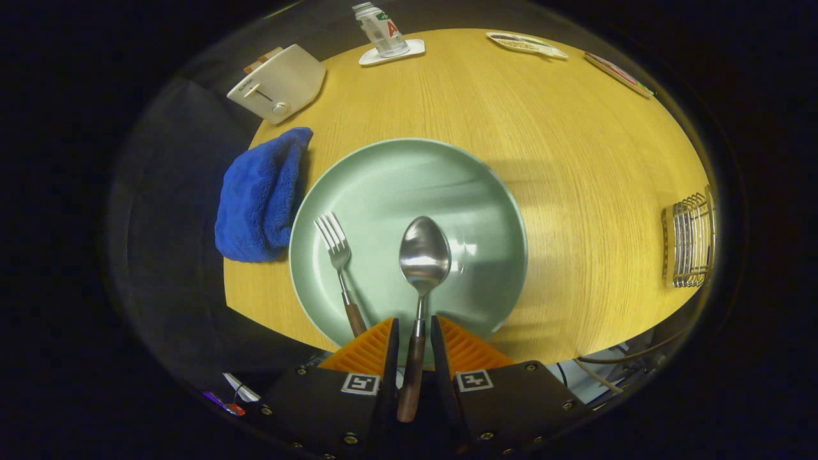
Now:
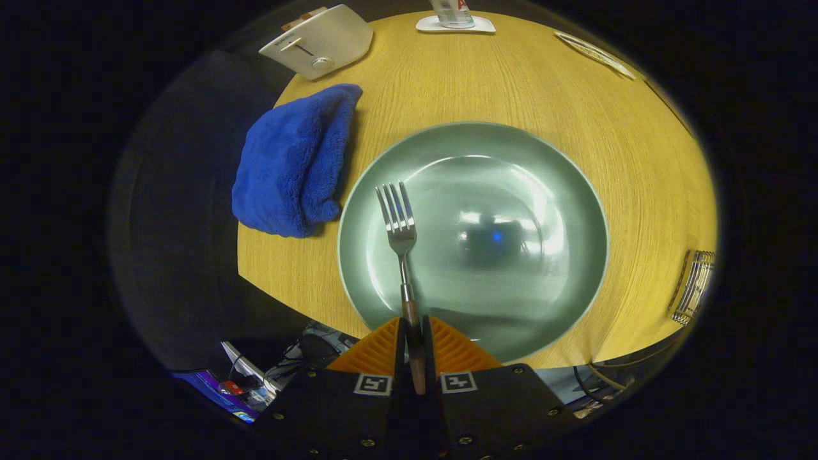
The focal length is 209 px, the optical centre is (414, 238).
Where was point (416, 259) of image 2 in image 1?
[356, 270]
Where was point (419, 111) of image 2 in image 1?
[354, 143]
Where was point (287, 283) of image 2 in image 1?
[263, 307]
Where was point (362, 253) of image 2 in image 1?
[314, 269]
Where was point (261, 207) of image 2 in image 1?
[235, 237]
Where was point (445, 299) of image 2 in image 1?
[389, 304]
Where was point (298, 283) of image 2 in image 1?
[272, 305]
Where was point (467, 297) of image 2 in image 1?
[405, 299]
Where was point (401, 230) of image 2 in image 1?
[337, 246]
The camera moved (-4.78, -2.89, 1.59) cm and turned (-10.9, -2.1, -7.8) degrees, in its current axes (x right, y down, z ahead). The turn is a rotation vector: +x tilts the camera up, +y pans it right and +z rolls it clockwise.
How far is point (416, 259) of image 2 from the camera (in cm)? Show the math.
In image 1: (356, 270)
Lens distortion: small
With the camera's turn undone = (356, 270) rotated by (10.9, 2.1, 7.8) degrees = (364, 222)
Shift in x = 364 − 416 = -52 px
Pixels from centre = 364 − 414 = -50 px
Depth = (focal length × move right − pixels from centre × move ahead) / shift = (209 × (-4.78) − (-50) × 1.59) / (-52) = (-999.02 − (-79.5)) / (-52) = -919.52 / (-52) = 17.7 cm
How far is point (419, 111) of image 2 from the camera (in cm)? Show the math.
In image 1: (354, 143)
Lens distortion: too large to triangulate
Depth ≈ 17.4 cm
